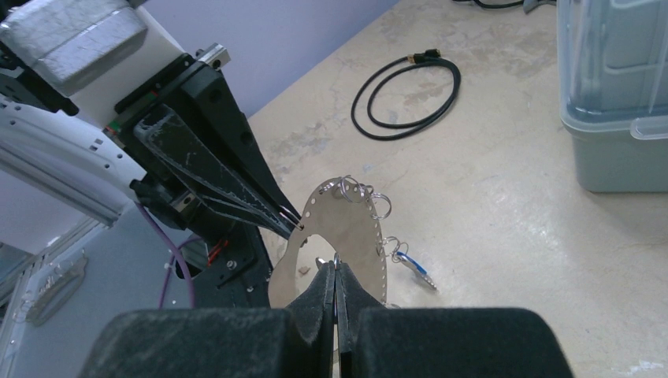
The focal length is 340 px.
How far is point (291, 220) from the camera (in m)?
0.226
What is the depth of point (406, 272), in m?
0.360
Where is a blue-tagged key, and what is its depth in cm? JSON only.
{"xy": [402, 256], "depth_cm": 35.3}
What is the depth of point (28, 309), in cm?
66.5
